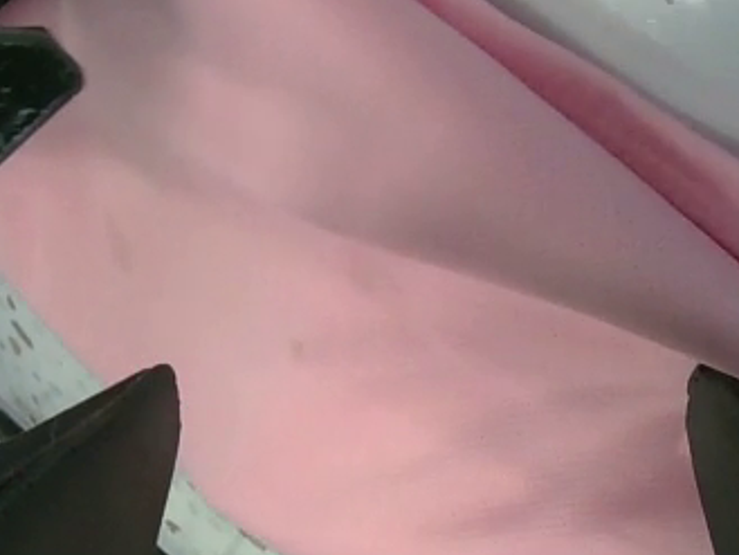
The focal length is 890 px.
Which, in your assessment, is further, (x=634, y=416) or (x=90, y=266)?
(x=90, y=266)

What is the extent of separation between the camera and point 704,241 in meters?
0.125

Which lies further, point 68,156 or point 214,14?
point 68,156

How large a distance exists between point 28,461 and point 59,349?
15.45 inches

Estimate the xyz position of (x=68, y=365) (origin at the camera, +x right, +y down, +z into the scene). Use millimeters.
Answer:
(-158, 46, 481)

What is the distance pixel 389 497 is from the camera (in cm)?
21.4

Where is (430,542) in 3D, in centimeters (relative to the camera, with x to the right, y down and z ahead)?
(1.5, 6.3, 21.0)

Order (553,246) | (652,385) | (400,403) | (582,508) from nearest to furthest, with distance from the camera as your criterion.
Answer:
(553,246) < (652,385) < (582,508) < (400,403)

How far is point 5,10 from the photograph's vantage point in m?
0.245

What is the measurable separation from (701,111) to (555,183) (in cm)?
2.4

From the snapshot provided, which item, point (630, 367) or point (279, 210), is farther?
point (279, 210)

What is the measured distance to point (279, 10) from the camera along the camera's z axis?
0.513 feet

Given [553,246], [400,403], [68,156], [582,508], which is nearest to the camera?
[553,246]

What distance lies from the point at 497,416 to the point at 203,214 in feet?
0.305

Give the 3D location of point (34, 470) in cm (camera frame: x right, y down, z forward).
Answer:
(-3.7, 2.1, 10.0)

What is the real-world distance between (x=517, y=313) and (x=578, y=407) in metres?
0.021

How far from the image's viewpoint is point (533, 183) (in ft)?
0.439

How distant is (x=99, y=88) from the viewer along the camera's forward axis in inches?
9.02

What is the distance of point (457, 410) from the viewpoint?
190 mm

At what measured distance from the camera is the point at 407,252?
165 millimetres

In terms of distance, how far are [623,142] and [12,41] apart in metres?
0.105

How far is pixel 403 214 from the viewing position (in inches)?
6.10
